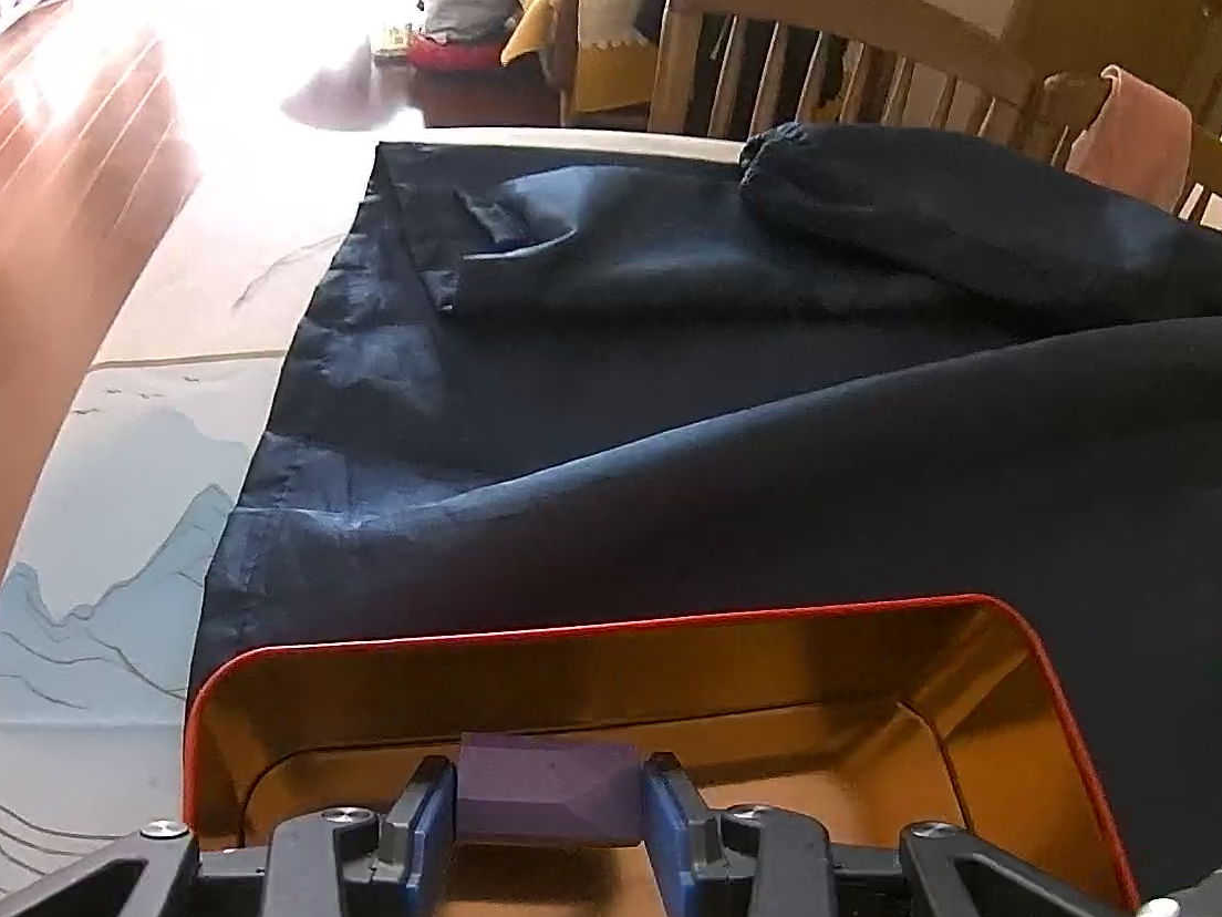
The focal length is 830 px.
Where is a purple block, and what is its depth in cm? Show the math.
Pixel: (523, 791)
Edge pixels: (548, 842), (552, 737)
Apparent span = sqrt((552 - 548)^2 + (842 - 737)^2) = 105 px
Actual span ≈ 2.0 cm
Depth = focal length * actual span / apparent span = 830 * 2.0 / 105 = 15.8 cm
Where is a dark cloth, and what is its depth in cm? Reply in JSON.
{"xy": [984, 397], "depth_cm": 24.4}
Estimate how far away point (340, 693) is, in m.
0.16
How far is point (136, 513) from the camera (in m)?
0.24
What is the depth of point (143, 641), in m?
0.21
